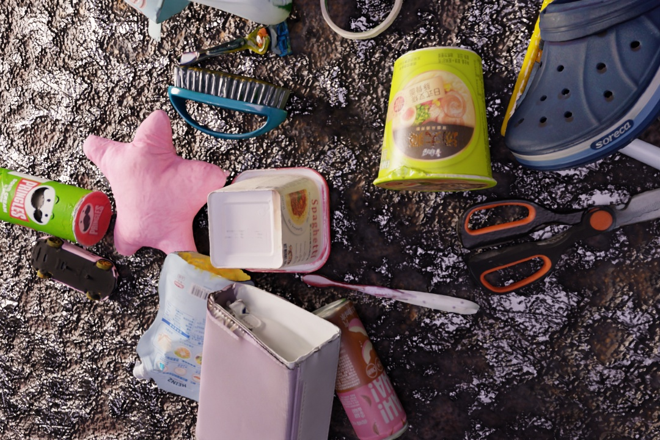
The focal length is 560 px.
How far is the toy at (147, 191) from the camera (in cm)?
65.2
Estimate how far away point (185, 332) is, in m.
0.643
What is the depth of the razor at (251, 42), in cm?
63.8
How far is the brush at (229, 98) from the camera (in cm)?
62.7
